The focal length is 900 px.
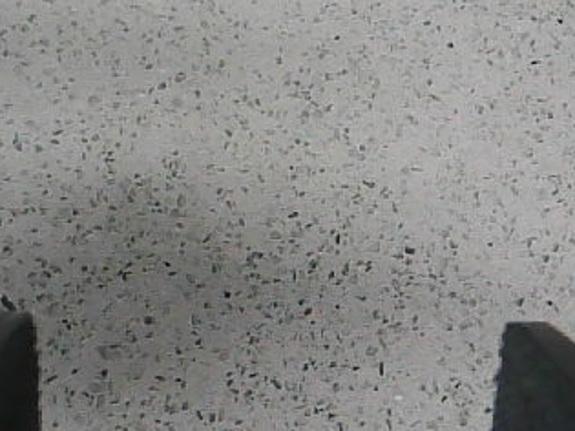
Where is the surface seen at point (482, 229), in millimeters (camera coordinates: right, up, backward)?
(60, -4, -280)

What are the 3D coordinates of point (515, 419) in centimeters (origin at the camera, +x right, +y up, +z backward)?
(2.6, -2.3, -10.6)

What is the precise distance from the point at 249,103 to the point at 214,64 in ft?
0.058

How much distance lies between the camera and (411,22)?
30.4cm

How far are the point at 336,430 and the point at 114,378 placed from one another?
0.209 feet

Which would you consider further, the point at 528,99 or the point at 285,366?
the point at 528,99

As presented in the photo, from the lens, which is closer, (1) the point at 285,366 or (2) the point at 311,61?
(1) the point at 285,366

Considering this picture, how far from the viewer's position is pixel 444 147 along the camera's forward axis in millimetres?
289

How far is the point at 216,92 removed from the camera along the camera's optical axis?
0.287 m

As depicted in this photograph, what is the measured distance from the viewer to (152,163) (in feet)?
0.907

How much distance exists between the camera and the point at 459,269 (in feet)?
0.902

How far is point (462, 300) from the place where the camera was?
27.2cm

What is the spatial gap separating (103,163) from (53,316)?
0.049 meters

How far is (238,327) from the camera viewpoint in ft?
0.859

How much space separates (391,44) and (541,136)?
0.188 feet

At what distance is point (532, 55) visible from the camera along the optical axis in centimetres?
30.4

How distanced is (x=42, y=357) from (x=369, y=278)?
0.172 meters

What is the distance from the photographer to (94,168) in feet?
0.899

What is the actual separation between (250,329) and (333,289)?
0.027 metres

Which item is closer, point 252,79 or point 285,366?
point 285,366

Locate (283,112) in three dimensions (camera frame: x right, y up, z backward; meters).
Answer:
(-0.001, 0.033, -0.287)
